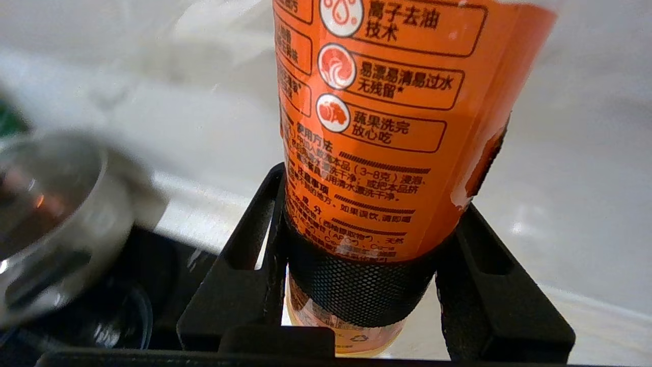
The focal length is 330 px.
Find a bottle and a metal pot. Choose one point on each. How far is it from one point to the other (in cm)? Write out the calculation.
Bottle: at (404, 72), depth ≈ 4.8 cm
Metal pot: at (53, 259), depth ≈ 32.3 cm
Offset in the image plane ≈ 29.5 cm
Depth offset = 32.3 − 4.8 = 27.5 cm
Distance = √(offset in the image plane² + depth offset²) = √(29.5² + 27.5²) = 40.3 cm
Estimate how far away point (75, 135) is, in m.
0.444
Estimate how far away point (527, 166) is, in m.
0.264
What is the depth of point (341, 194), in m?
0.064
